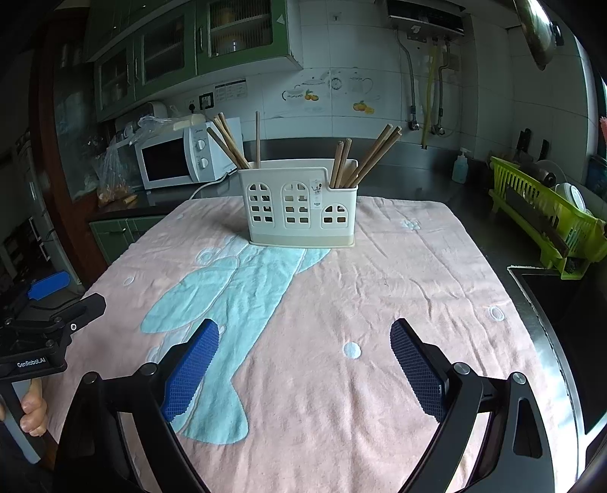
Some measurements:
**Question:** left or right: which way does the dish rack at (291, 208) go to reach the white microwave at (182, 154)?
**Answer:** left

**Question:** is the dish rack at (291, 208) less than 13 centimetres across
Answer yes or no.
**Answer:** no

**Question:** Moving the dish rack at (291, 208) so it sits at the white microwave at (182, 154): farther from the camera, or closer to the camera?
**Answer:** farther

